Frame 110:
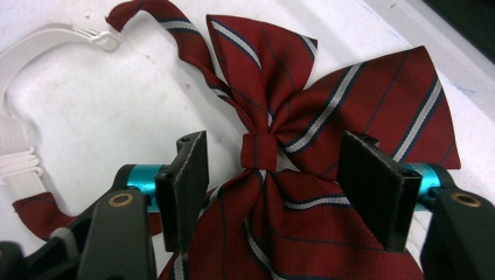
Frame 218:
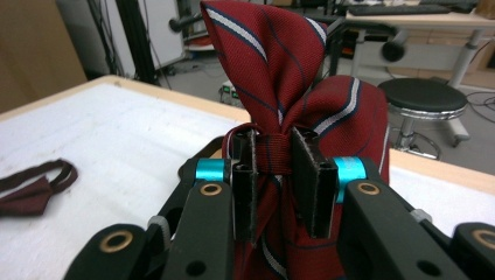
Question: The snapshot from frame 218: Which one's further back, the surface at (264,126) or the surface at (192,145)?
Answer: the surface at (192,145)

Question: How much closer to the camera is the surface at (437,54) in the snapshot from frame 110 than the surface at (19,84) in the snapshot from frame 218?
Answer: 1434 mm

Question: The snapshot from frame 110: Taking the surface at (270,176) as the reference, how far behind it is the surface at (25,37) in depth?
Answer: 27 mm

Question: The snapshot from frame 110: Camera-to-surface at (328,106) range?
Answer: 117 mm

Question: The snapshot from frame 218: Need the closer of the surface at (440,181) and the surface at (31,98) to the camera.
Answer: the surface at (440,181)

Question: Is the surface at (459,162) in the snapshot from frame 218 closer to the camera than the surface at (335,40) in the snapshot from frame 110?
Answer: no

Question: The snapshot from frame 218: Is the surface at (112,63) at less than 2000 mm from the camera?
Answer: yes

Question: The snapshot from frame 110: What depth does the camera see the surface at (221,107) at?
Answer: 127 mm

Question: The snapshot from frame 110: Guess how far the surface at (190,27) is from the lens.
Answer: 127 mm

